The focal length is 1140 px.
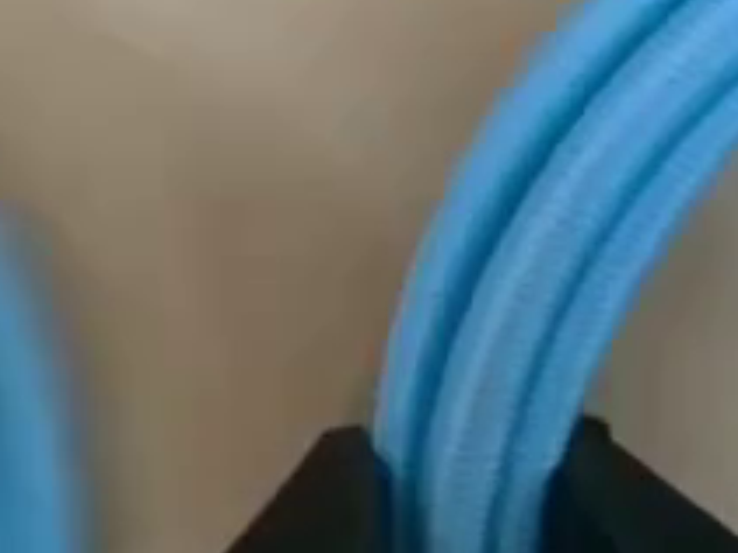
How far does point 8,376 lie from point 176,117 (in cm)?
3.3

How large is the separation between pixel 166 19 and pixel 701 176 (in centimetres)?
5.3

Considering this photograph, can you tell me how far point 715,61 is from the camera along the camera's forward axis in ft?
0.293

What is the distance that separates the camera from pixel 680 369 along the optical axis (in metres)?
0.114

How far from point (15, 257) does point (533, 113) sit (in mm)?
56

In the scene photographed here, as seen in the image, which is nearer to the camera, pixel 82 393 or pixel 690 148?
pixel 690 148

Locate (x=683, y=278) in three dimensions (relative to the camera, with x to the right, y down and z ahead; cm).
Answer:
(3.1, 0.0, 11.2)

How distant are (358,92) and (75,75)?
28mm

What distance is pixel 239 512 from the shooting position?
122mm

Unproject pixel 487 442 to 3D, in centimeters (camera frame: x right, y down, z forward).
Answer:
(1.0, 1.4, 9.5)

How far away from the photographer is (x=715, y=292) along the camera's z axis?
11.2cm

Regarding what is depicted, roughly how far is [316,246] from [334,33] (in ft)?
0.069

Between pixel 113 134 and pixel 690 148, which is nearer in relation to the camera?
pixel 690 148

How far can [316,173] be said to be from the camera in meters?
0.112

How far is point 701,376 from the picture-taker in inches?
4.49

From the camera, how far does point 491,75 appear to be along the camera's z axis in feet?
0.357

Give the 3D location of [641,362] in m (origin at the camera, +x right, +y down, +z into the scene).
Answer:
(0.027, 0.009, 0.114)

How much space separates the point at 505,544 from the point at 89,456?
0.049 m

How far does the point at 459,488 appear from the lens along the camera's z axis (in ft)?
0.313

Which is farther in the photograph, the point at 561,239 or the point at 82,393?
the point at 82,393

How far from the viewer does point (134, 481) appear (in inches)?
4.78
